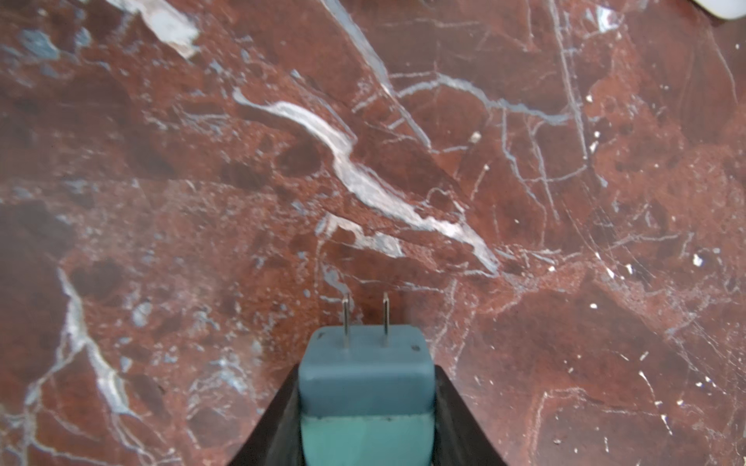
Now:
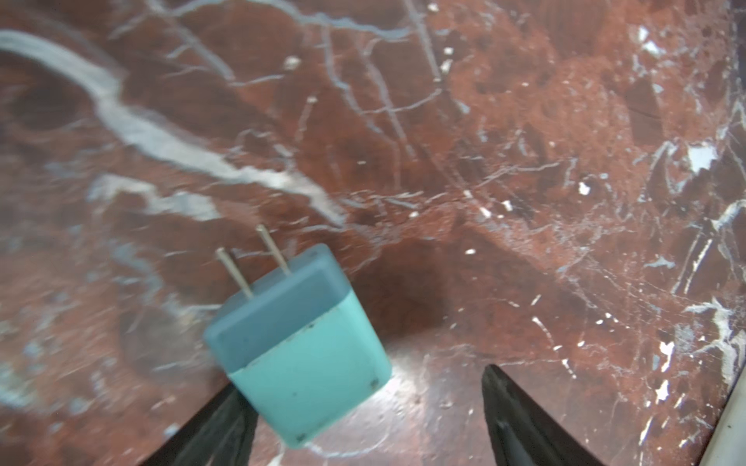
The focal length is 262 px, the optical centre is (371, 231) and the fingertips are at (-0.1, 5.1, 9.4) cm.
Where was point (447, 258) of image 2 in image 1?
[573, 309]
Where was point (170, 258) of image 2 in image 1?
[363, 285]
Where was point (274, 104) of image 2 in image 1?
[458, 169]
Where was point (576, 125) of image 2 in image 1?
[696, 204]
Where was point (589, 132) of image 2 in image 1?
[707, 210]
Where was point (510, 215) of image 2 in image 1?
[631, 277]
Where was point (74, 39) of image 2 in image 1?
[327, 110]
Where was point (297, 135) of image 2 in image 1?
[471, 195]
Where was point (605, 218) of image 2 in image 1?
[713, 289]
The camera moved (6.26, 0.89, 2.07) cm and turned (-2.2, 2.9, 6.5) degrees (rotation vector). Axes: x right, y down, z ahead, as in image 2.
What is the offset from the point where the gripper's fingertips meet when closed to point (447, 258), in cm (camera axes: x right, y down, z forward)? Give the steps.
In image 1: (573, 309)
Lens distortion: small
Corrected for the turn = (573, 309) rotated by (2.2, -2.9, -6.5) degrees = (558, 274)
Disparity in x = 558 - 447 = 111 px
Pixels from centre = 558 - 371 = 187 px
Depth = (focal length · move right - pixels from centre · move ahead) / disparity = (262 · 6.26 - 187 · 2.07) / 111 = (1640.12 - 387.09) / 111 = 1253.03 / 111 = 11.3 cm
Right of the camera = (x - centre x) · depth / focal length = (447 - 371) · 11.3 / 262 = 3.3 cm
Down from the camera = (y - centre y) · depth / focal length = (258 - 231) · 11.3 / 262 = 1.2 cm
Offset = (right, down, depth) - fingertips = (3.3, 1.2, 11.3) - (-0.1, 5.1, 9.4) = (3.4, -3.9, 1.9) cm
Between the fingers? no
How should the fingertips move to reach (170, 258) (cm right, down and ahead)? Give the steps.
In image 1: (363, 285)
Lens distortion: small
Corrected for the turn = (363, 285) rotated by (2.2, -2.9, -6.5) degrees = (355, 276)
Disparity in x = 355 - 170 = 185 px
Pixels from centre = 355 - 371 = -16 px
Depth = (focal length · move right - pixels from centre · move ahead) / disparity = (262 · 6.26 - (-16) · 2.07) / 185 = (1640.12 - (-33.12)) / 185 = 1673.24 / 185 = 9.0 cm
Right of the camera = (x - centre x) · depth / focal length = (170 - 371) · 9.0 / 262 = -6.9 cm
Down from the camera = (y - centre y) · depth / focal length = (258 - 231) · 9.0 / 262 = 0.9 cm
Offset = (right, down, depth) - fingertips = (-6.9, 0.9, 9.0) - (-0.1, 5.1, 9.4) = (-6.8, -4.2, -0.4) cm
Between the fingers? no
